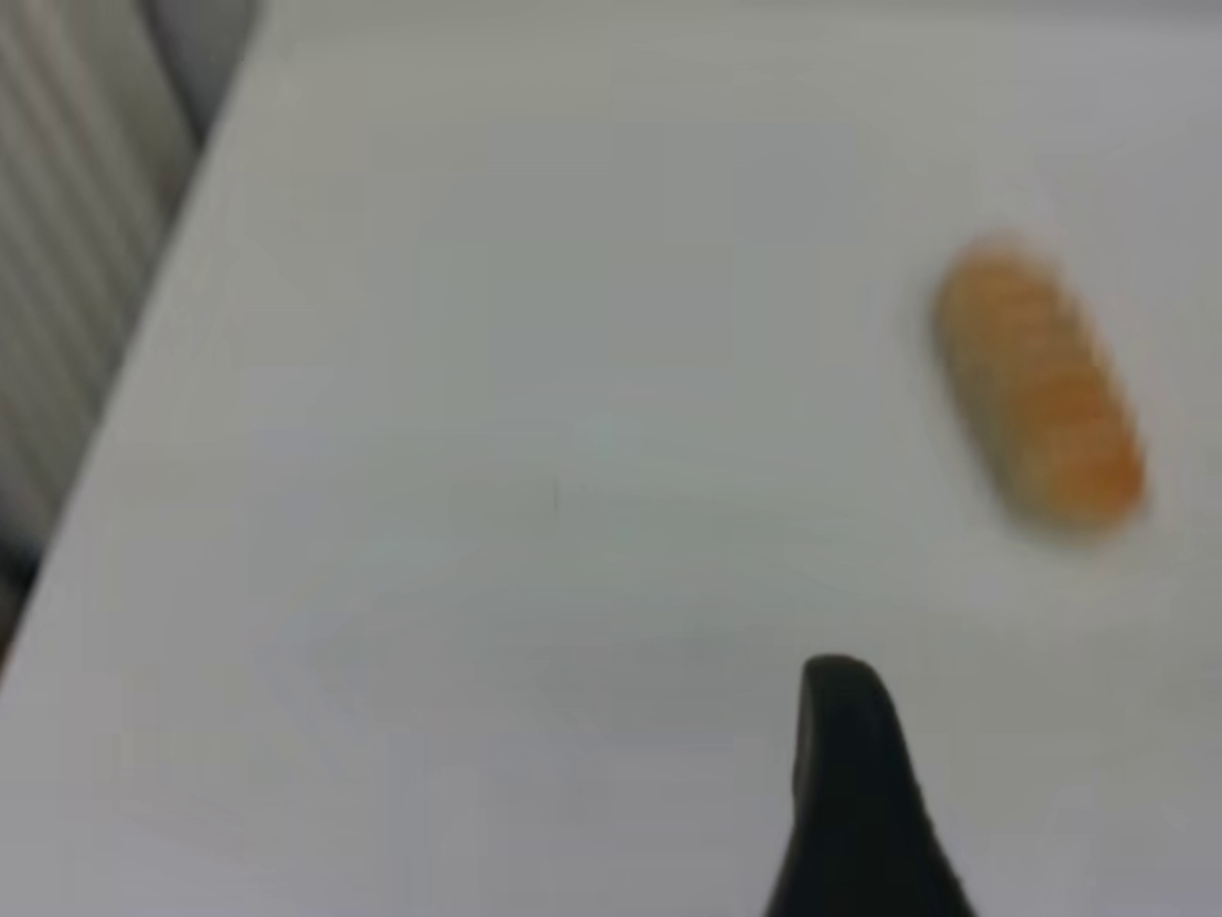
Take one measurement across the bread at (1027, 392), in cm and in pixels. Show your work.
Real span ~ 6.3 cm
Opposite edges: (968, 419), (1102, 359)
Span in pixels = sqrt((1102 - 968)**2 + (419 - 359)**2) = 147 px
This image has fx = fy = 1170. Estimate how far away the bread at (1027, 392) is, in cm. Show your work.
Distance from the camera = focal length * real span / span in pixels = 1170 * 6.3 / 147 = 50.1 cm
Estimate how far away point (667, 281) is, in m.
0.598
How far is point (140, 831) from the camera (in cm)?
43.7
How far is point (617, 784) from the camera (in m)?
0.447
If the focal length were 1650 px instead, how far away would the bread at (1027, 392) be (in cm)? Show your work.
Distance from the camera = focal length * real span / span in pixels = 1650 * 6.3 / 147 = 70.7 cm
